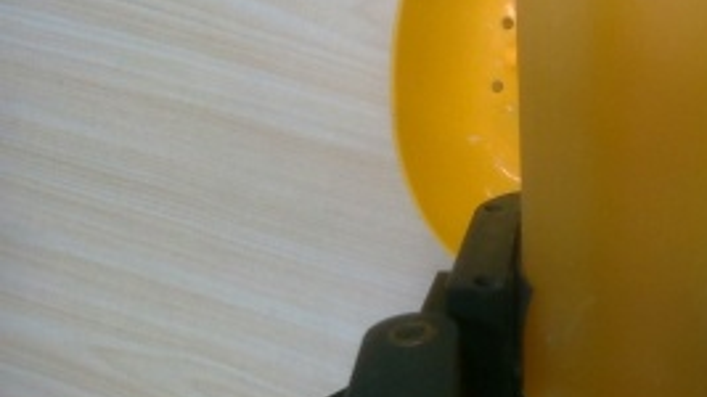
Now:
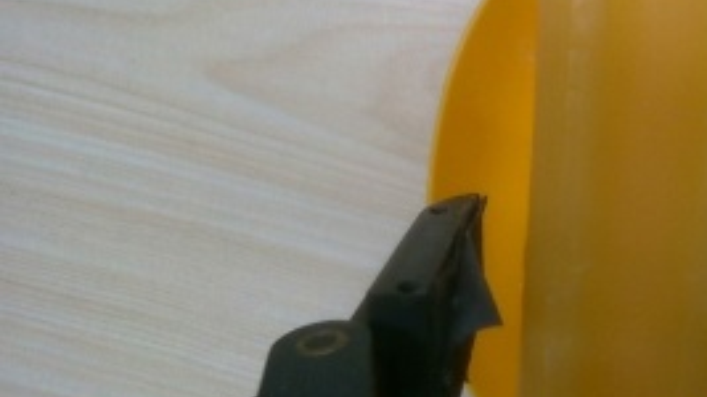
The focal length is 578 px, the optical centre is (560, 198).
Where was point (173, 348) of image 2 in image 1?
[187, 219]
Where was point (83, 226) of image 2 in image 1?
[117, 111]
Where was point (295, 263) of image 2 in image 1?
[290, 144]
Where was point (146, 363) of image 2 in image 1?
[164, 234]
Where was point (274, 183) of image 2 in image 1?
[275, 73]
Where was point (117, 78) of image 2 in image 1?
out of view
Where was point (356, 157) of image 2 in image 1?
[343, 50]
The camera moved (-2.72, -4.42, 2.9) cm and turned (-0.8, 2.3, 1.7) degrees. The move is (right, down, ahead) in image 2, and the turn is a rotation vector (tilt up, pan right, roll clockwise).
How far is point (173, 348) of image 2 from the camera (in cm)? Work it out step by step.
In image 1: (187, 219)
Lens distortion: small
Without the rotation = (187, 219) rotated by (0.8, -2.3, -1.7) degrees = (154, 223)
Shift in y = 223 - 348 = -125 px
Pixels from centre = 223 - 198 = 25 px
Depth = (focal length * move down - pixels from centre * move ahead) / shift = (578 * (-4.42) - 25 * 2.9) / (-125) = (-2554.76 - 72.5) / (-125) = -2627.26 / (-125) = 21.0 cm
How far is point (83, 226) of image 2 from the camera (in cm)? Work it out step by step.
In image 1: (117, 111)
Lens distortion: small
Without the rotation = (117, 111) rotated by (0.8, -2.3, -1.7) degrees = (75, 114)
Shift in y = 114 - 226 = -112 px
Pixels from centre = 114 - 198 = -84 px
Depth = (focal length * move down - pixels from centre * move ahead) / shift = (578 * (-4.42) - (-84) * 2.9) / (-112) = (-2554.76 - (-243.6)) / (-112) = -2311.16 / (-112) = 20.6 cm
